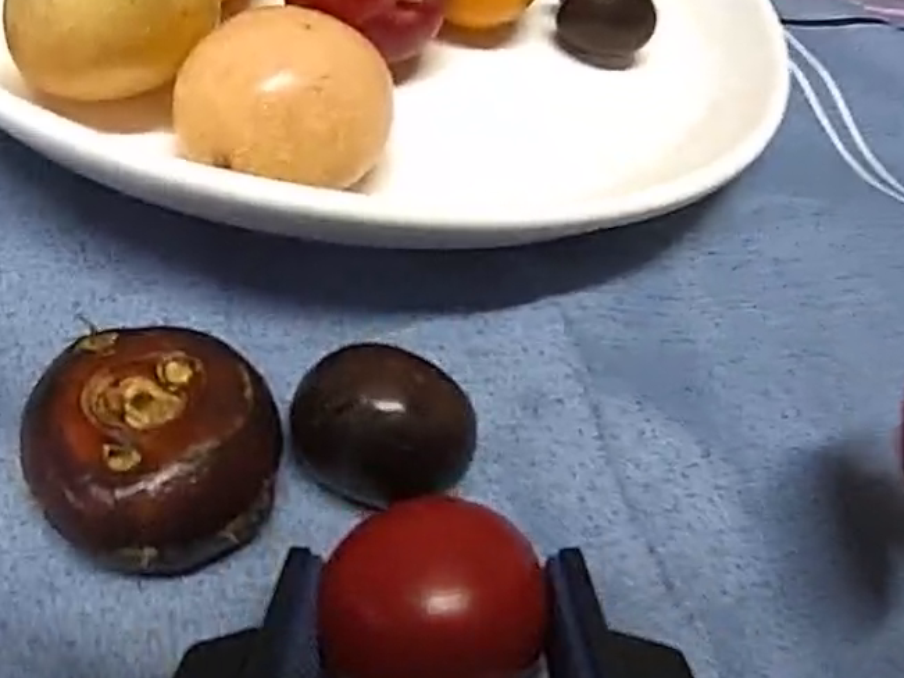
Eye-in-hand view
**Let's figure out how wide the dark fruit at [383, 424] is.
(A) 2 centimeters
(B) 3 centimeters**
(B)

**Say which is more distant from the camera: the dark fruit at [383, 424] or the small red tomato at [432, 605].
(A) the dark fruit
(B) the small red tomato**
(A)

